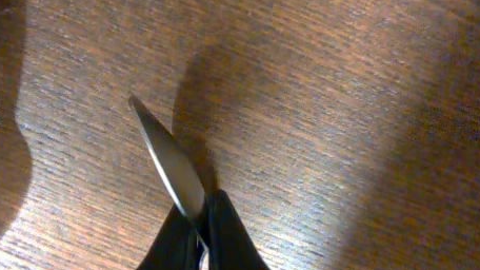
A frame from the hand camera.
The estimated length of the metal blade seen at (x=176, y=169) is 3.4 centimeters.
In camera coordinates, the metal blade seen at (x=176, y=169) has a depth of 9.2 centimeters.
